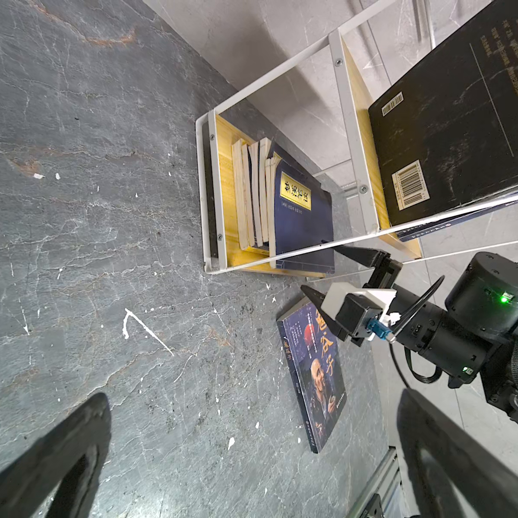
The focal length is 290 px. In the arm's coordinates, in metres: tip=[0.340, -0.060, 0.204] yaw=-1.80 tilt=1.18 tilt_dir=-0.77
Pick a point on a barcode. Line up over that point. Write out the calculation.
Barcode: pixel (410, 186)
Going straight down, the gripper lands at: (37, 407)
Gap right in the picture ≈ 0.194 m
Gap up in the picture ≈ 0.176 m
Picture right, in the arm's axes = (cos(yaw), sin(yaw)) = (cos(-1.80), sin(-1.80)) = (-0.227, -0.974)
Picture up, in the arm's axes = (-sin(yaw), cos(yaw)) = (0.974, -0.227)
Move = gap right × picture right + gap up × picture up = 0.194 × (-0.227, -0.974) + 0.176 × (0.974, -0.227) = (0.127, -0.229) m
New position = tip + move = (0.340, -0.060) + (0.127, -0.229) = (0.467, -0.289) m
Distance to move = √(0.127² + (-0.229)²) = 0.262 m
Lined up to begin with (within 0.02 m)? 0.262 ≥ 0.02, so no
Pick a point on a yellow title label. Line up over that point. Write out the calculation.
Yellow title label: pixel (295, 191)
Going straight down, the gripper lands at: (37, 407)
Gap right in the picture ≈ 0.218 m
Gap up in the picture ≈ 0.248 m
Picture right, in the arm's axes = (cos(yaw), sin(yaw)) = (cos(-1.80), sin(-1.80)) = (-0.227, -0.974)
Picture up, in the arm's axes = (-sin(yaw), cos(yaw)) = (0.974, -0.227)
Move = gap right × picture right + gap up × picture up = 0.218 × (-0.227, -0.974) + 0.248 × (0.974, -0.227) = (0.192, -0.269) m
New position = tip + move = (0.340, -0.060) + (0.192, -0.269) = (0.532, -0.329) m
Distance to move = √(0.192² + (-0.269)²) = 0.330 m
Lined up to begin with (within 0.02 m)? 0.330 ≥ 0.02, so no
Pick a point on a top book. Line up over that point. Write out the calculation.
Top book: pixel (494, 119)
Going straight down, the gripper lands at: (37, 407)
Gap right in the picture ≈ 0.171 m
Gap up in the picture ≈ 0.190 m
Picture right, in the arm's axes = (cos(yaw), sin(yaw)) = (cos(-1.80), sin(-1.80)) = (-0.227, -0.974)
Picture up, in the arm's axes = (-sin(yaw), cos(yaw)) = (0.974, -0.227)
Move = gap right × picture right + gap up × picture up = 0.171 × (-0.227, -0.974) + 0.190 × (0.974, -0.227) = (0.146, -0.210) m
New position = tip + move = (0.340, -0.060) + (0.146, -0.210) = (0.486, -0.270) m
Distance to move = √(0.146² + (-0.210)²) = 0.256 m
Lined up to begin with (within 0.02 m)? 0.256 ≥ 0.02, so no
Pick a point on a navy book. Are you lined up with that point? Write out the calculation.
Navy book: pixel (309, 342)
Going straight down, the gripper lands at: (37, 407)
Gap right in the picture ≈ 0.387 m
Gap up in the picture ≈ 0.083 m
Picture right, in the arm's axes = (cos(yaw), sin(yaw)) = (cos(-1.80), sin(-1.80)) = (-0.227, -0.974)
Picture up, in the arm's axes = (-sin(yaw), cos(yaw)) = (0.974, -0.227)
Move = gap right × picture right + gap up × picture up = 0.387 × (-0.227, -0.974) + 0.083 × (0.974, -0.227) = (-0.007, -0.396) m
New position = tip + move = (0.340, -0.060) + (-0.007, -0.396) = (0.333, -0.456) m
Distance to move = √((-0.007)² + (-0.396)²) = 0.396 m
Lined up (within 0.02 m)? 0.396 ≥ 0.02, so no
